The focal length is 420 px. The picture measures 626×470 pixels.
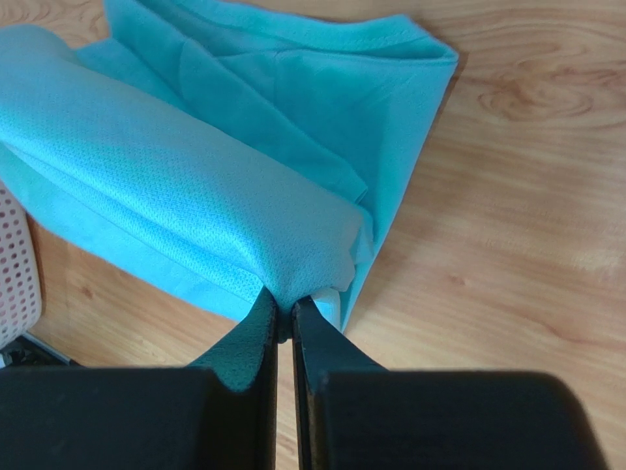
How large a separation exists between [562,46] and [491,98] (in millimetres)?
33

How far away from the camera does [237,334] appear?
92 mm

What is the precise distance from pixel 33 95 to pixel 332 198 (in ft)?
0.434

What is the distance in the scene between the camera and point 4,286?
41.0 cm

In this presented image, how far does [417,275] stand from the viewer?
253 mm

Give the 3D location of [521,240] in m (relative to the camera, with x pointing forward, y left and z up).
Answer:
(0.220, -0.107, -0.003)

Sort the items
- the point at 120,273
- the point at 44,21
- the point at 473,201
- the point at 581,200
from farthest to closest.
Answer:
the point at 120,273 → the point at 44,21 → the point at 473,201 → the point at 581,200

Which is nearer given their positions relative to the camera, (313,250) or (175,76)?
(313,250)

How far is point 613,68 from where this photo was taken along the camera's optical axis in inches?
7.14

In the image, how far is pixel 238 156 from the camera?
0.170m

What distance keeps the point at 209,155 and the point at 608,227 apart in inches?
7.24

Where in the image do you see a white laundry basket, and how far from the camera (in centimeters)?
(1, 264), 40.3 centimeters

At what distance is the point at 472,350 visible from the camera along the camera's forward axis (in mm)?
253

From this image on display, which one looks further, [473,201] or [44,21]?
[44,21]

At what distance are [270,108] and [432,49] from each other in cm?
9.2

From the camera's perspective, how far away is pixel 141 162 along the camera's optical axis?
0.153 metres

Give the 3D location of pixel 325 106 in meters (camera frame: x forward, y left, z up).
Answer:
(0.234, -0.007, 0.072)

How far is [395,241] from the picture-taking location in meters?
0.252
